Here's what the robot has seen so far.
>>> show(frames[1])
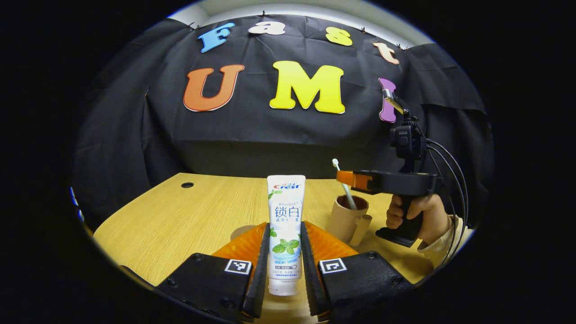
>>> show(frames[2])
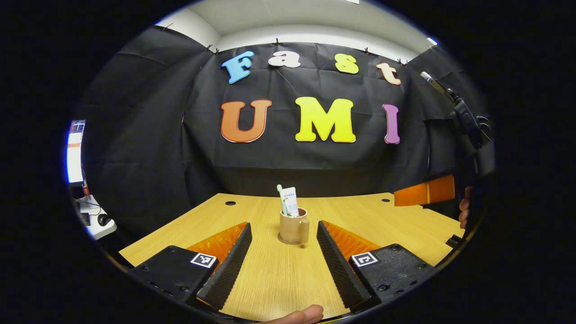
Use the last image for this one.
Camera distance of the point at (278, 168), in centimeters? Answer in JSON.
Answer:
{"result_cm": 75.0}
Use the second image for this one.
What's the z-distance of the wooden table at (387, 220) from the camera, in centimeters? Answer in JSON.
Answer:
{"result_cm": 41.6}
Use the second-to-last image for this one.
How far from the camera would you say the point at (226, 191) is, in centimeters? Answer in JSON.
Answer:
{"result_cm": 48.0}
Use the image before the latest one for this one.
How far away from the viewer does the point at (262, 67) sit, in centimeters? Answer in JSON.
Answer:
{"result_cm": 50.9}
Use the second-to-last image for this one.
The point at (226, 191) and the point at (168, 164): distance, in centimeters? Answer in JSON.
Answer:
{"result_cm": 40.3}
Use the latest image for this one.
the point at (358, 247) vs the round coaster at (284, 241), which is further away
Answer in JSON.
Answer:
{"result": "round coaster at (284, 241)"}
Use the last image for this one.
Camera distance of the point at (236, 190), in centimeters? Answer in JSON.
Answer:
{"result_cm": 77.2}
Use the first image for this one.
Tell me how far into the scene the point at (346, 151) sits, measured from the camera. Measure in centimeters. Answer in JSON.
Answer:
{"result_cm": 64.7}
